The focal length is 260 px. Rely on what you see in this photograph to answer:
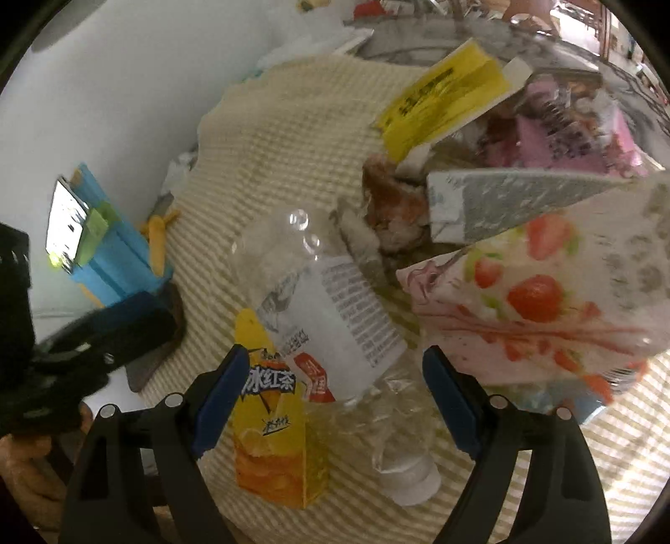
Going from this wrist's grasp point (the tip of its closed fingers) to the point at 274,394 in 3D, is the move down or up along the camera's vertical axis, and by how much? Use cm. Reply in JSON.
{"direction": "down", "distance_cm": 3.0}

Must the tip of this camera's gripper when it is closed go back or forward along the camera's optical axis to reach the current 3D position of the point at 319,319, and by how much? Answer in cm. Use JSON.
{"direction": "back", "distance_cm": 3.7}

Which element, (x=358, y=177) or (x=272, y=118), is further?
(x=272, y=118)

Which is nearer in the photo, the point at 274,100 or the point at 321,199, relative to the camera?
the point at 321,199

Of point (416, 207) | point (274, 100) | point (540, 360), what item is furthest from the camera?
point (274, 100)

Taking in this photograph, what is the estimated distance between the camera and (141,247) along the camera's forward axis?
24.5 centimetres

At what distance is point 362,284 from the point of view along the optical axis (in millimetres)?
105

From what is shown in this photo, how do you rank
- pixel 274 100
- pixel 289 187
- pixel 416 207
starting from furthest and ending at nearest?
pixel 274 100
pixel 289 187
pixel 416 207

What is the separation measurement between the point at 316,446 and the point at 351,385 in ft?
0.259

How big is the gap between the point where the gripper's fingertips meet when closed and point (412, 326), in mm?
53

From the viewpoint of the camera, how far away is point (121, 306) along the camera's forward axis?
151 millimetres

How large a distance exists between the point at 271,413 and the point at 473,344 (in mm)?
117

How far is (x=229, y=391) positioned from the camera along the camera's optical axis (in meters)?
0.086

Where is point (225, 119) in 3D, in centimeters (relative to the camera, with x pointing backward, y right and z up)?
(-28.4, -15.3, 22.7)

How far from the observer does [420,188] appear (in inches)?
4.96

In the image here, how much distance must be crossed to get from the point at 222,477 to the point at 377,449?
0.151 metres

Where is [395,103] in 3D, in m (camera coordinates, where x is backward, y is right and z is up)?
(-0.154, 0.044, 0.132)

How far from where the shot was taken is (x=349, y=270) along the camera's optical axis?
10.2 centimetres

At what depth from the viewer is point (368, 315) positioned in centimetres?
9.9

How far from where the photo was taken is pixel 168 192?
1.193 ft

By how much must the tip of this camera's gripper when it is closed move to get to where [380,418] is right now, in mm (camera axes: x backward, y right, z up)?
(-14, 27, -49)

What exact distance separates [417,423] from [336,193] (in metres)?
0.183

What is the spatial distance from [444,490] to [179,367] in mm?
262

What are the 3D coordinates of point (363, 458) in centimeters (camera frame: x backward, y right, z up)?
(-13.8, 1.8, -11.4)

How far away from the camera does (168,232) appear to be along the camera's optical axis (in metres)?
0.314

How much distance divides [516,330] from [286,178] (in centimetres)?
23.1

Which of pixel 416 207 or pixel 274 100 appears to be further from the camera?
pixel 274 100
